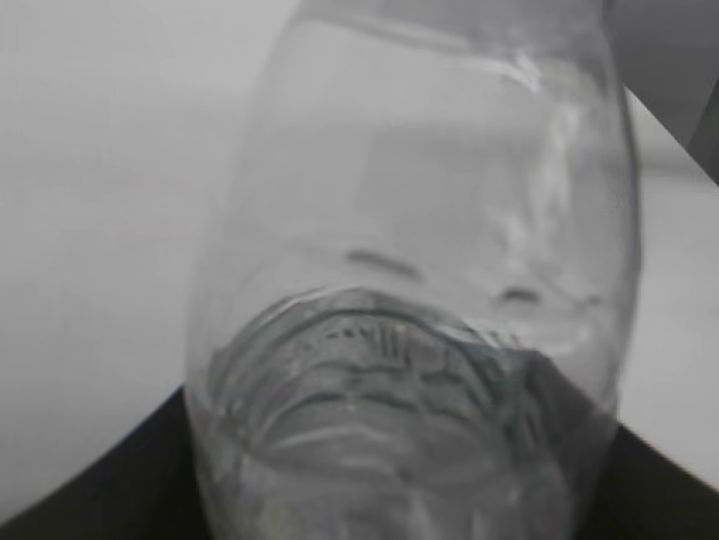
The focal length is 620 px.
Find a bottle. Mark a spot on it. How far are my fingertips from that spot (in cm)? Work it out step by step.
Where the fingertips would meet: pixel (374, 399), depth ≈ 12.0 cm
Bottle: pixel (415, 294), depth ≈ 24.7 cm
Ahead = object depth - fingertip depth = 24.7 - 12.0 = 12.7 cm
Right of the fingertips ≈ 1.9 cm
Down from the fingertips ≈ -0.4 cm
Straight-line distance = √(ahead² + right² + down²) = √(12.7² + 1.9² + (-0.4)²) = 12.8 cm
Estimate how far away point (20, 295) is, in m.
0.218
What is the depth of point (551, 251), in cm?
29.0
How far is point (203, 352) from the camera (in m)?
0.207
